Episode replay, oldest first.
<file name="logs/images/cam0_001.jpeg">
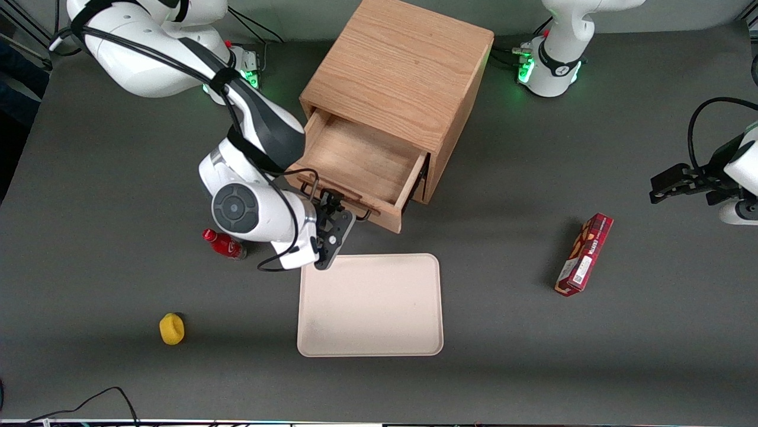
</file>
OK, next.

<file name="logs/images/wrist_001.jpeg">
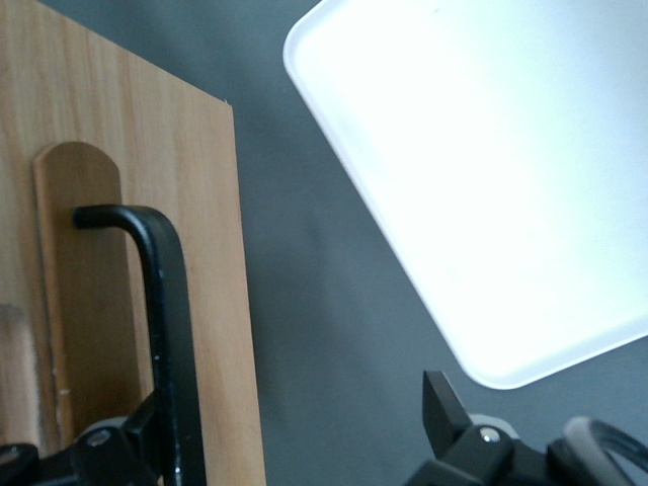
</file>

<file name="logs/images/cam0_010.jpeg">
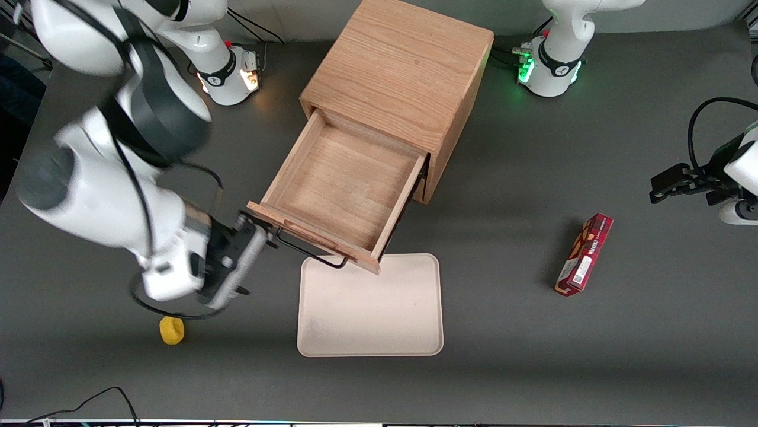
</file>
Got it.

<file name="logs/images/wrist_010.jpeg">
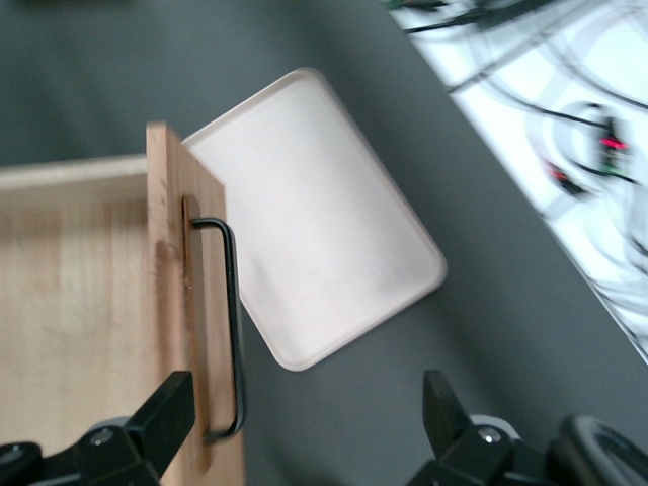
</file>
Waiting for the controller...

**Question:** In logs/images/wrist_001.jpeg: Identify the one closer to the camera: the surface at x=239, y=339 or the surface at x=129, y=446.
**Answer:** The surface at x=129, y=446

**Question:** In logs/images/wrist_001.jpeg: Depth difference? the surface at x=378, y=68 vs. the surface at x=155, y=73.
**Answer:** Approximately 18 cm

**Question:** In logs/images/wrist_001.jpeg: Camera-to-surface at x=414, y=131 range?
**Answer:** Approximately 35 cm

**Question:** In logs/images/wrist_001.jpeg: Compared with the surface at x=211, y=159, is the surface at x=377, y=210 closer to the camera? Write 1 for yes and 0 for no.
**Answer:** 0

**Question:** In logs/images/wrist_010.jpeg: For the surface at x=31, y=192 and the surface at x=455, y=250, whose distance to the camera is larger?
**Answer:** The surface at x=455, y=250

